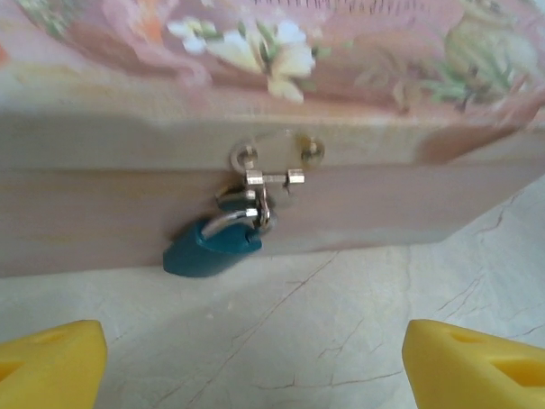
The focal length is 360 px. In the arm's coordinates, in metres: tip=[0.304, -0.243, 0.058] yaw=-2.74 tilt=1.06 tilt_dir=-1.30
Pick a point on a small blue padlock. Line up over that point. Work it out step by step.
Small blue padlock: pixel (219, 241)
Where the gripper would land: (228, 368)
Gap right in the image ≈ -0.010 m
Gap up in the image ≈ 0.029 m
Image right, in the arm's axes = (cos(yaw), sin(yaw)) = (cos(-2.74), sin(-2.74)) = (-0.920, -0.391)
Image up, in the arm's axes = (-sin(yaw), cos(yaw)) = (0.391, -0.920)
Move = gap right × image right + gap up × image up = -0.010 × (-0.920, -0.391) + 0.029 × (0.391, -0.920) = (0.021, -0.023) m
Target = tip + move = (0.304, -0.243) + (0.021, -0.023) = (0.325, -0.266) m
Distance to move = √(0.021² + (-0.023)²) = 0.031 m
Lined up already (within 0.02 m)? 0.031 ≥ 0.02, so no
